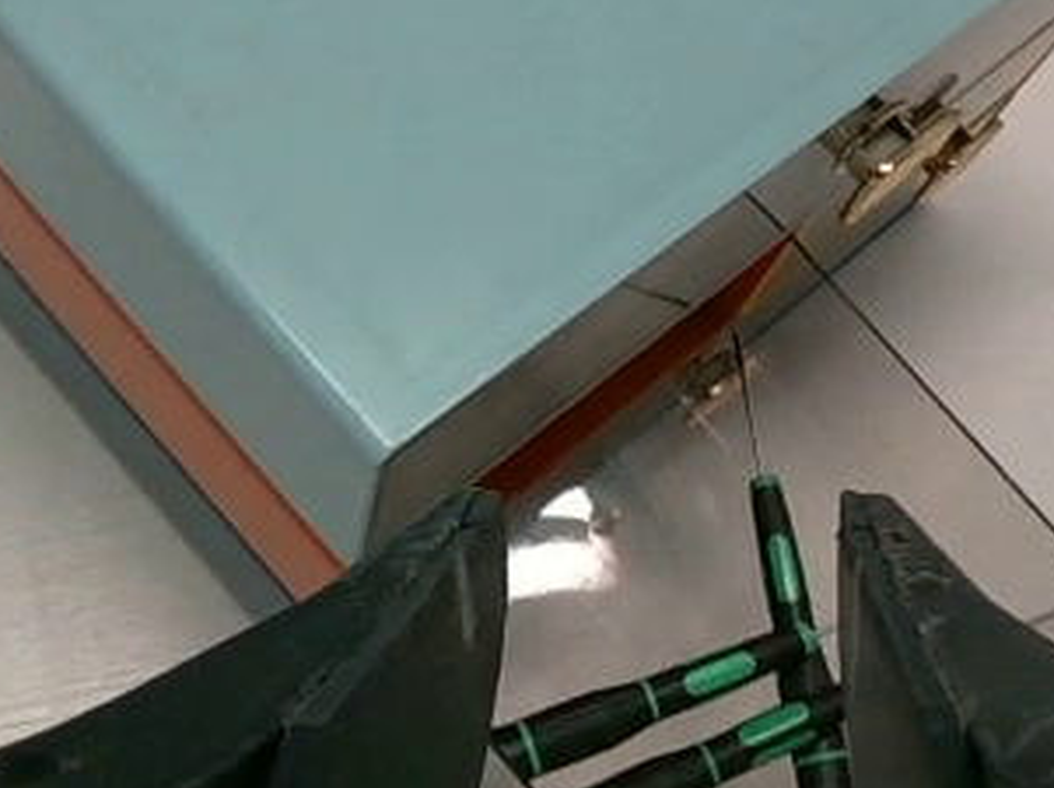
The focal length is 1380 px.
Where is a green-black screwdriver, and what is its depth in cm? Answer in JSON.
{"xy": [576, 730], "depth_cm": 36.7}
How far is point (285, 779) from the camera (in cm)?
8.2
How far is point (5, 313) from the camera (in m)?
0.444
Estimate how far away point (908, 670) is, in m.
0.098
